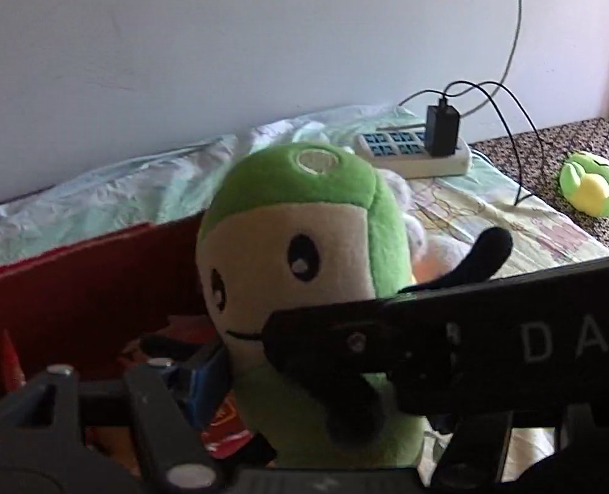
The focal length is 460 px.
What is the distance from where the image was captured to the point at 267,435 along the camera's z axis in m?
0.130

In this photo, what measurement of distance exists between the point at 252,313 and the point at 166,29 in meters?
0.617

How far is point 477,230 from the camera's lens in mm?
543

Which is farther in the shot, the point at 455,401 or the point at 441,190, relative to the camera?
the point at 441,190

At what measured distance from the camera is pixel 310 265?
0.411 feet

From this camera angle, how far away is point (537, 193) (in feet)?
2.794

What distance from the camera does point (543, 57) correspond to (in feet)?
3.207

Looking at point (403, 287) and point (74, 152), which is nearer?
point (403, 287)

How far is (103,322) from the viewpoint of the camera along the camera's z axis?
35.4 centimetres

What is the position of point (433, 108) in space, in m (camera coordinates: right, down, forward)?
(0.177, -0.191, 0.603)

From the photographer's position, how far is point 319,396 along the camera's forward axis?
117 millimetres

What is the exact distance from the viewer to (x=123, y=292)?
1.148ft

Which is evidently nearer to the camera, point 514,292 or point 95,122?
point 514,292

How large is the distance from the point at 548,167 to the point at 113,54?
35.87 inches

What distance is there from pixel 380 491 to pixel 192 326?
32.8cm

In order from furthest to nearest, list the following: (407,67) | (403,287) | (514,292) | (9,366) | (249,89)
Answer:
(407,67)
(249,89)
(9,366)
(403,287)
(514,292)

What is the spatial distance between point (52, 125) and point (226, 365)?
0.634 meters

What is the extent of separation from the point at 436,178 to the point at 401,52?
31.5 centimetres

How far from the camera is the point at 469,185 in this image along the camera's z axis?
2.063 ft

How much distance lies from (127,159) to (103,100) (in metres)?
0.107

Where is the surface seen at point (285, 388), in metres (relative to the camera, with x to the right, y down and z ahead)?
(-0.005, 0.040, 0.126)

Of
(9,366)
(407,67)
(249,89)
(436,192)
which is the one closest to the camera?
(9,366)

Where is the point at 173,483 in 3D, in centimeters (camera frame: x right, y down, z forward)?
(-2.0, 3.5, 6.1)
